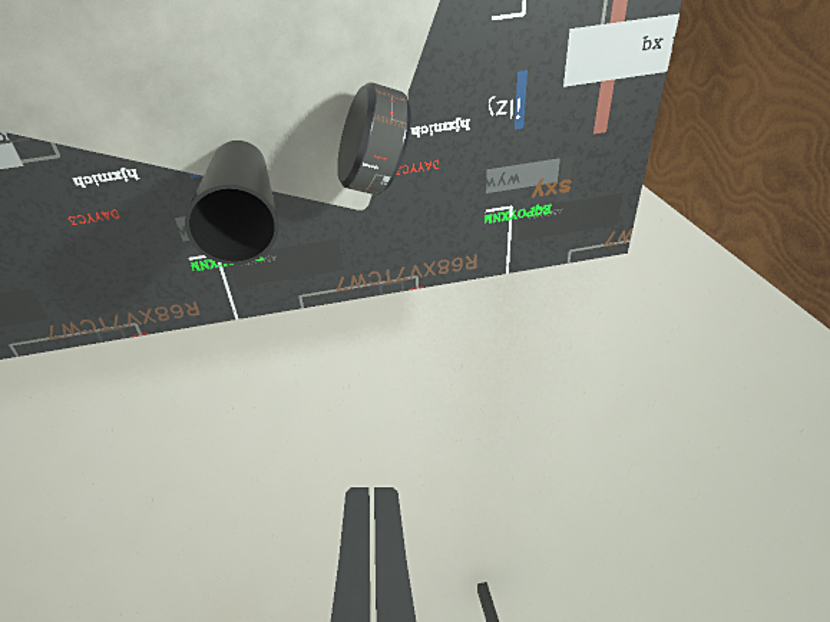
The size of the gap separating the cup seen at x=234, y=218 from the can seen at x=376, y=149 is 5.6cm.
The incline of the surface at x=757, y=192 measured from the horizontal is 90°.
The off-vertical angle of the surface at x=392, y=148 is 76°.
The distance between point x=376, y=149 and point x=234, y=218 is 13.5cm.
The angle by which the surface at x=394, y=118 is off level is 45°.
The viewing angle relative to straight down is 41°.
